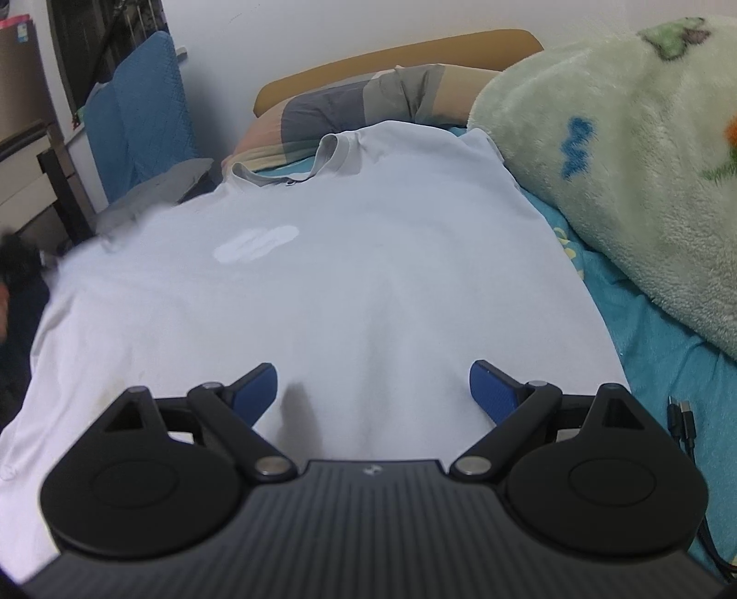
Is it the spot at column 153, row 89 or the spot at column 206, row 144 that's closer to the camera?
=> the spot at column 153, row 89
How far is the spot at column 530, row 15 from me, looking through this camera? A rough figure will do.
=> It's about 0.68 metres away.
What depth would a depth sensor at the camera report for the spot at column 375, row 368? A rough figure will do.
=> The camera is 0.17 metres from the spot at column 375, row 368.
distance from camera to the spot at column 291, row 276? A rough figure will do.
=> About 0.25 metres.
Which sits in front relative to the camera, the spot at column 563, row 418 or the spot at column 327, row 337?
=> The spot at column 563, row 418 is nearer the lens.
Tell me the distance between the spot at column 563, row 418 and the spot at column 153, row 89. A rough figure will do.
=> Close to 1.23 metres.
